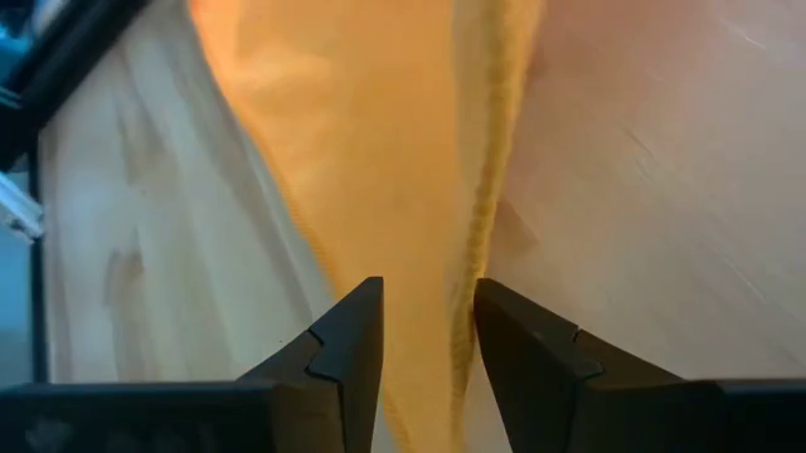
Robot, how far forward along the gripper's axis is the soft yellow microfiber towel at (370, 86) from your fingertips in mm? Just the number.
88
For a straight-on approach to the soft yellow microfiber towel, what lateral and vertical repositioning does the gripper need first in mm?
left 23; up 50
